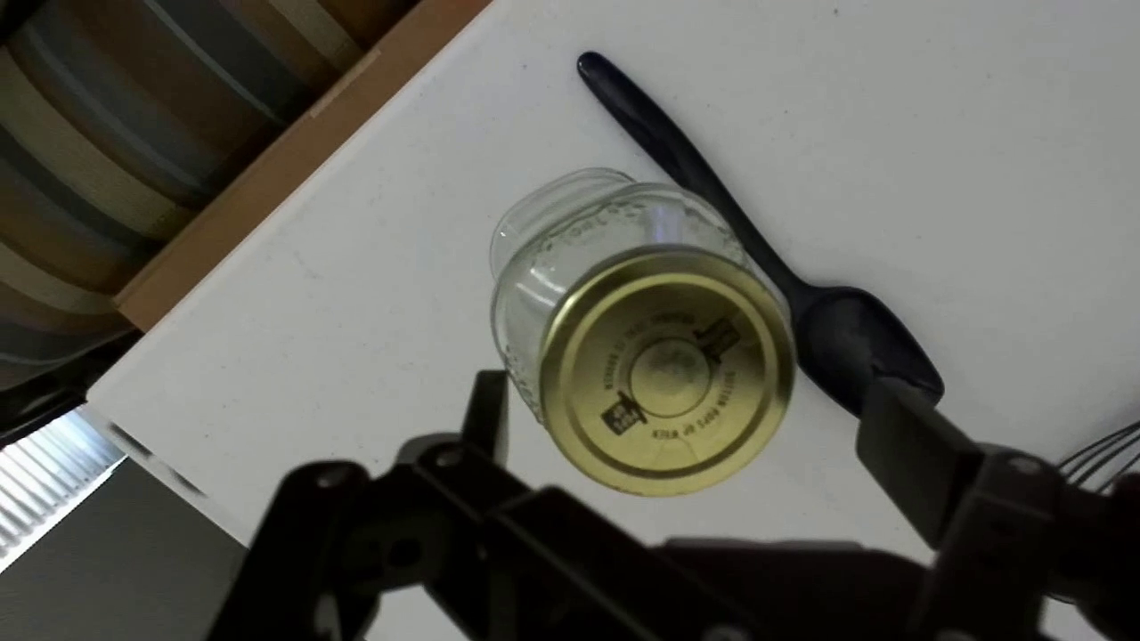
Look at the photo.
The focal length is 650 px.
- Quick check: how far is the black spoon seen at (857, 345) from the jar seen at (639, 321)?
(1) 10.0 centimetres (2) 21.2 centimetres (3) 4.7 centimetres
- 2
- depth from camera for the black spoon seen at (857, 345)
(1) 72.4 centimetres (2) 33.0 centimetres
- 2
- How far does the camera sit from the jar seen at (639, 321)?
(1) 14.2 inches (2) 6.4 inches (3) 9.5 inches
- 2
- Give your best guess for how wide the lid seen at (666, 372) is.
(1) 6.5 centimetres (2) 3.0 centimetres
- 1
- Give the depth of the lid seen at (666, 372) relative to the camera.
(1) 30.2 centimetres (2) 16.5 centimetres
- 2
